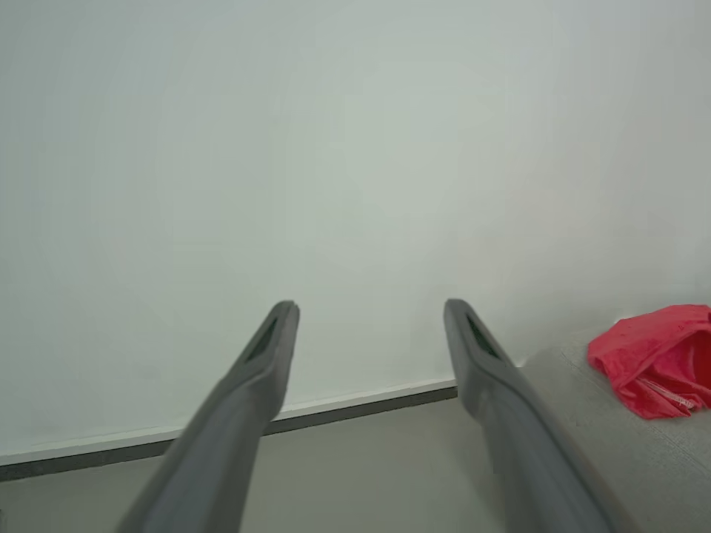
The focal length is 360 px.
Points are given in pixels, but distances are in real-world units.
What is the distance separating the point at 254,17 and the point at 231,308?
426 mm

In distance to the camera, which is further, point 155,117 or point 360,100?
point 360,100

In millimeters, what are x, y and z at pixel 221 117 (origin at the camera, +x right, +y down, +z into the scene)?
(-183, -204, 501)

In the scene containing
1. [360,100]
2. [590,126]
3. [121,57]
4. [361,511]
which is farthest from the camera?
[590,126]

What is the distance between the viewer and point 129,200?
504mm

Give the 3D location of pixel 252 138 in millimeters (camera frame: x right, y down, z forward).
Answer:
(-146, -182, 525)

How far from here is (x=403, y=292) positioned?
721 millimetres

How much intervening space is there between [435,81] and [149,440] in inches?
31.71

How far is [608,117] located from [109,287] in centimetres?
95.0

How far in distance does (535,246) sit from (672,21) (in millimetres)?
497

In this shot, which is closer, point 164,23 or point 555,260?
point 164,23

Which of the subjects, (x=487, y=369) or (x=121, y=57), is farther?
(x=121, y=57)

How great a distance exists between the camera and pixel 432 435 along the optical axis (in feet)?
2.605

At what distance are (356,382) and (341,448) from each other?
141 mm

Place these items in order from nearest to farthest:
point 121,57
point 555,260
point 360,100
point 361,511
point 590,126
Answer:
point 121,57 → point 360,100 → point 361,511 → point 590,126 → point 555,260

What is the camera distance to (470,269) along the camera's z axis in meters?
0.754

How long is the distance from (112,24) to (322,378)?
2.130 ft

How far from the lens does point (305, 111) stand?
533 mm

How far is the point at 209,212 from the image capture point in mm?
545

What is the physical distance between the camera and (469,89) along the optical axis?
59.8 centimetres

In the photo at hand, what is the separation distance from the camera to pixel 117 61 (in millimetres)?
441

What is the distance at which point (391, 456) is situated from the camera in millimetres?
733

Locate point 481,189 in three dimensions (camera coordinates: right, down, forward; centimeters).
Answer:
(23.8, -14.5, 68.3)
